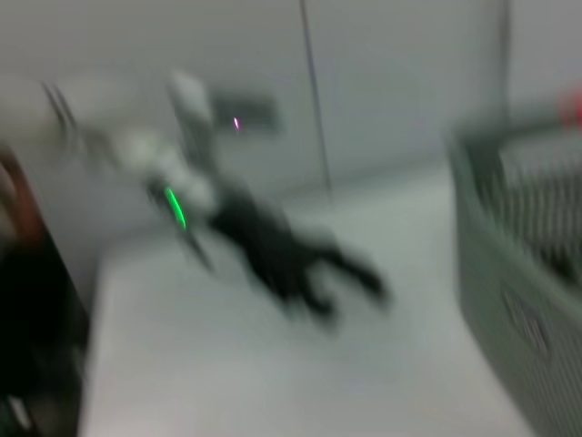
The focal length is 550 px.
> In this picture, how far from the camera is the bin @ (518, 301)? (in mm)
381mm
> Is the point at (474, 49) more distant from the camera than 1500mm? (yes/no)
no
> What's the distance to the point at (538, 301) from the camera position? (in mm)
350mm
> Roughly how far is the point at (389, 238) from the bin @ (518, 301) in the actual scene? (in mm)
293mm
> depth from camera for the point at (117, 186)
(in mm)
751mm
